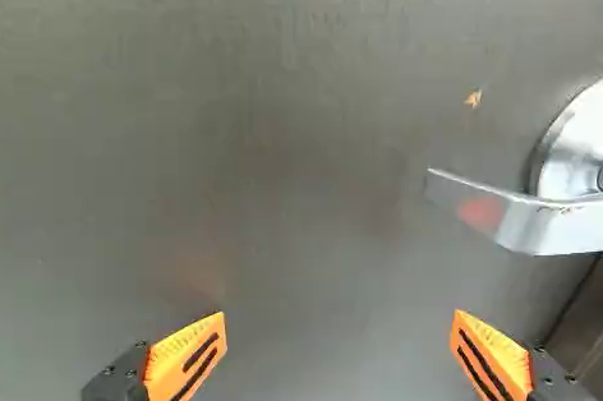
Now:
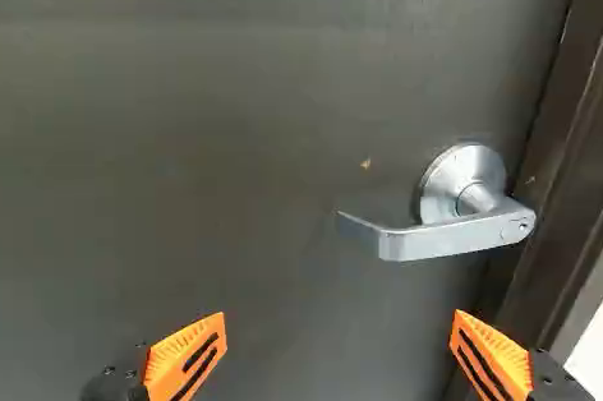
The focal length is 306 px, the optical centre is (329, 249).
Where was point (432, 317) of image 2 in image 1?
[512, 323]
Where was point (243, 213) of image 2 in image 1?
[279, 174]
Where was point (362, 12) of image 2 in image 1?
out of view
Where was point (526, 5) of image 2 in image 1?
out of view
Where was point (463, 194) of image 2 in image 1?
out of view
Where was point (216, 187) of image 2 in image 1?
[238, 126]
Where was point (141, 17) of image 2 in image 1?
out of view
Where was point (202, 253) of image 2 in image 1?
[216, 234]
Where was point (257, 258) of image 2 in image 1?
[296, 243]
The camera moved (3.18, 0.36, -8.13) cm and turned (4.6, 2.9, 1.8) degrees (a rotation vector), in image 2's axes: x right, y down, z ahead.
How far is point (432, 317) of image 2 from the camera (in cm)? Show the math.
Match in image 1: (512, 323)
Lens distortion: small
Without the rotation = (512, 323) rotated by (-4.6, -2.9, -1.8) degrees = (498, 341)
Parallax in x = 498 − 432 = 66 px
Pixels from centre = 498 − 329 = 169 px
Depth = (focal length × move right − pixels from centre × move ahead) ÷ parallax = (306 × 3.18 − 169 × (-8.13)) ÷ 66 = (973.08 − (-1373.97)) ÷ 66 = 2347.05 ÷ 66 = 35.6 cm
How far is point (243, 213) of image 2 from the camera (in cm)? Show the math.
Match in image 1: (279, 174)
Lens distortion: small
Without the rotation = (279, 174) rotated by (-4.6, -2.9, -1.8) degrees = (262, 201)
Parallax in x = 262 − 243 = 19 px
Pixels from centre = 262 − 329 = -67 px
Depth = (focal length × move right − pixels from centre × move ahead) ÷ parallax = (306 × 3.18 − (-67) × (-8.13)) ÷ 19 = (973.08 − 544.71) ÷ 19 = 428.37 ÷ 19 = 22.5 cm
